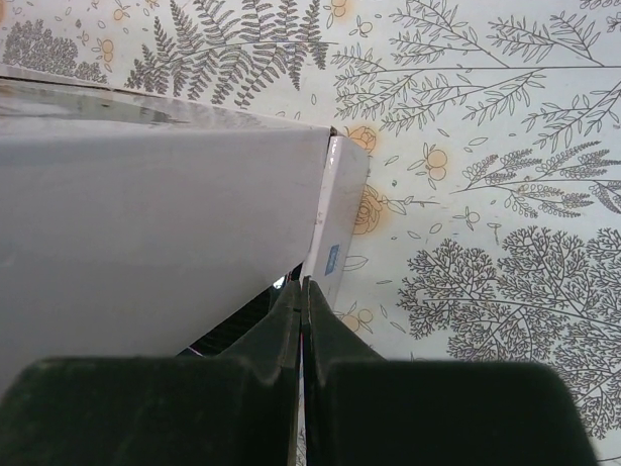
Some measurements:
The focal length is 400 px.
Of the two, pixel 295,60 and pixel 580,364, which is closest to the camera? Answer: pixel 580,364
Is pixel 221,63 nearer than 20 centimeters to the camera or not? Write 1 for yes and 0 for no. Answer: 0
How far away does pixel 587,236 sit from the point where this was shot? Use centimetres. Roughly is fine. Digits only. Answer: 19
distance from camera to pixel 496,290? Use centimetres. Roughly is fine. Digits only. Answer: 21
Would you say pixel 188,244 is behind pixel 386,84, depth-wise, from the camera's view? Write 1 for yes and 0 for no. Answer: 0
